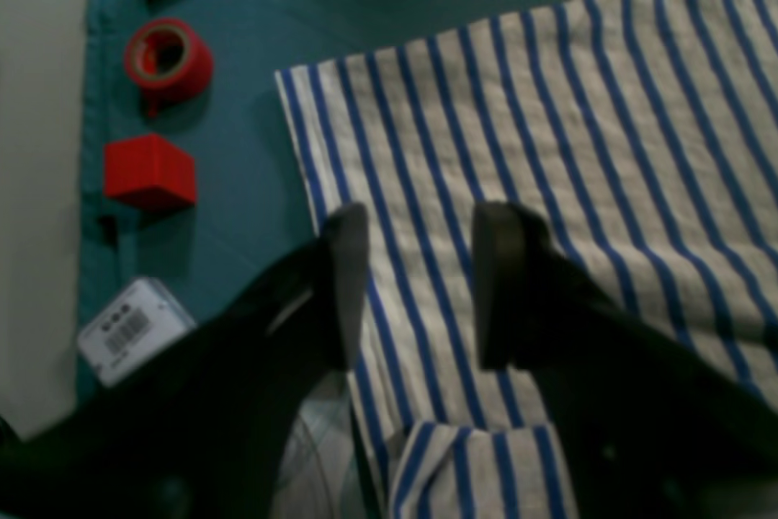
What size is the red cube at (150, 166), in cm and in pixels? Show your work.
Actual size ≈ 4.5 cm
Endpoints: (150, 133), (150, 212)
Apparent size = 212 − 133 = 79 px
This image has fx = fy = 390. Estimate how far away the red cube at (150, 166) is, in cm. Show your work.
Depth = focal length × actual size ÷ apparent size = 390 × 4.5 ÷ 79 = 22.2 cm
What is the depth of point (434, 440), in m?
0.183
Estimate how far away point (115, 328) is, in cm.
20.2
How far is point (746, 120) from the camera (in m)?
0.201
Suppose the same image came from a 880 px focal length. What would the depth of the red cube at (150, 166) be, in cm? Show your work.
Depth = focal length × actual size ÷ apparent size = 880 × 4.5 ÷ 79 = 50.1 cm
